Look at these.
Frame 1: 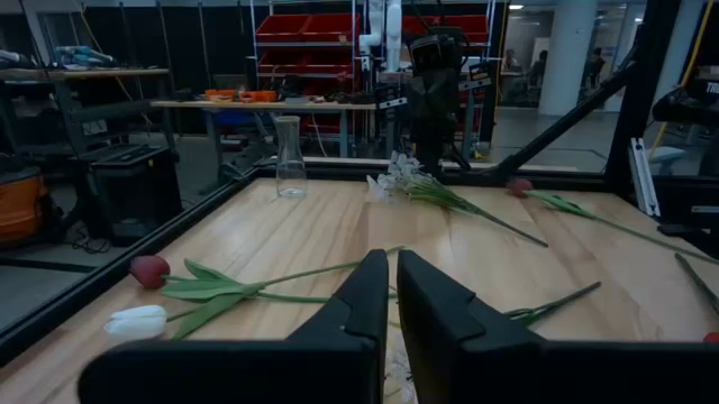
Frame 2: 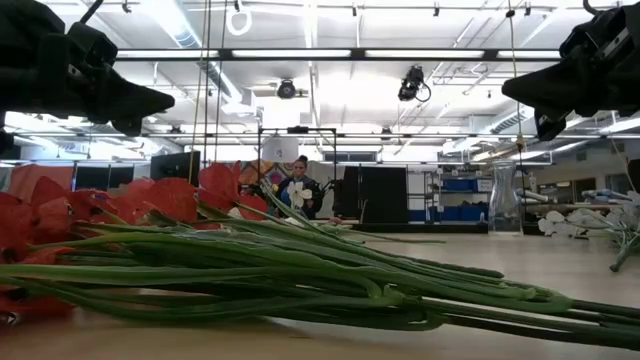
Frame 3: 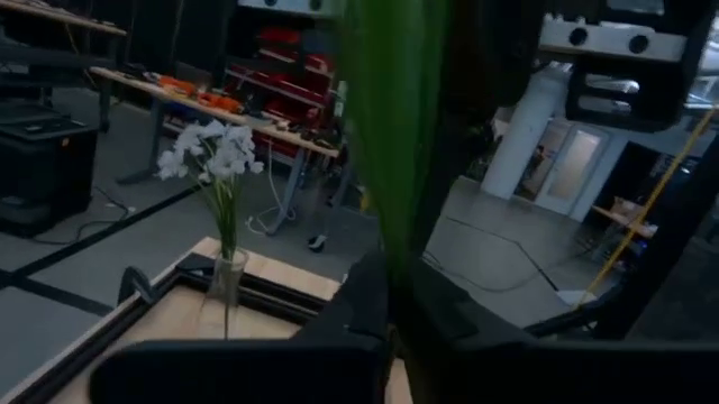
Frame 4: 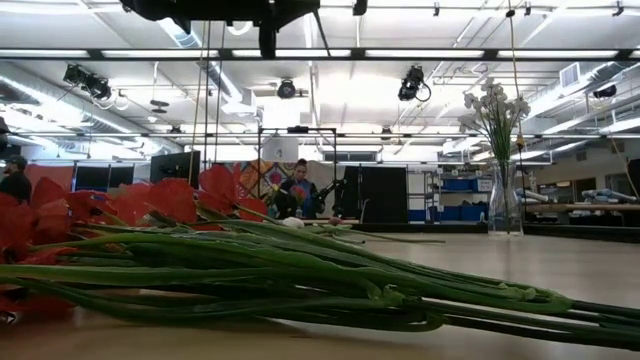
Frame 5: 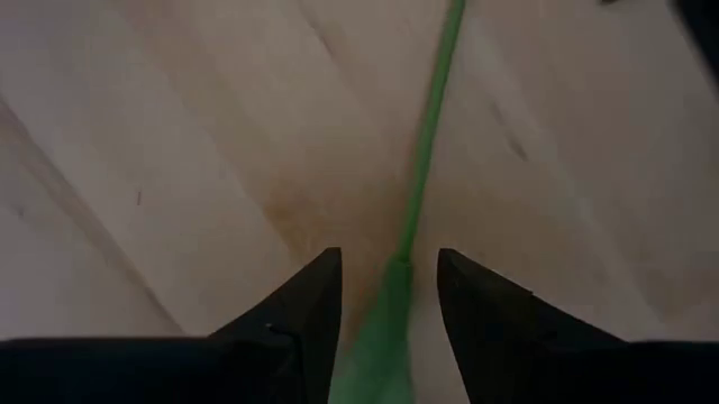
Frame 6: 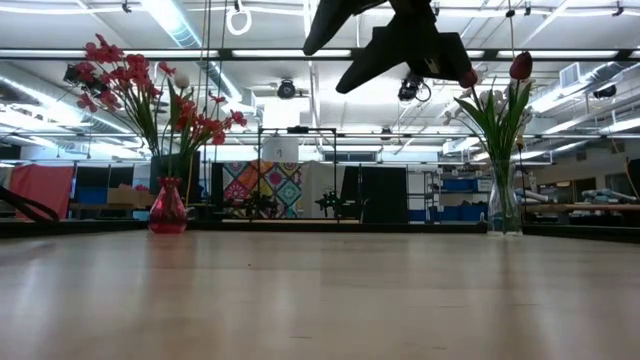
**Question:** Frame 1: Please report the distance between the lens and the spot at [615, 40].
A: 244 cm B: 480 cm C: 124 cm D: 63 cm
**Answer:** B

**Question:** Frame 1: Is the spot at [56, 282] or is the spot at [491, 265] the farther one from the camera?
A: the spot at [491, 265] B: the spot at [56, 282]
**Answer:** B

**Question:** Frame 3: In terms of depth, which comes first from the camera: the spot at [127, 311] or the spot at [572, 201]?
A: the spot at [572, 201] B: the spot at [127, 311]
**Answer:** B

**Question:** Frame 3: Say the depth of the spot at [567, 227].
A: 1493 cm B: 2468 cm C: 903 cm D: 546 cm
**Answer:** D

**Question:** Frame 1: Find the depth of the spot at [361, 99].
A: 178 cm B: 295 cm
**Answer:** B

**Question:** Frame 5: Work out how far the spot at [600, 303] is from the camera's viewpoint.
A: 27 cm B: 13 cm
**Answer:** B

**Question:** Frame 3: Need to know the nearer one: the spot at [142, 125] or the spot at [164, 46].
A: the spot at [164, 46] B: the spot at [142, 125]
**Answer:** A

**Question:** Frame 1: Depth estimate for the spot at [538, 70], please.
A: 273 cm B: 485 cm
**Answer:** B

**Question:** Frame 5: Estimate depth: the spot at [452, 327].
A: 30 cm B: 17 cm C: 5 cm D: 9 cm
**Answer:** D

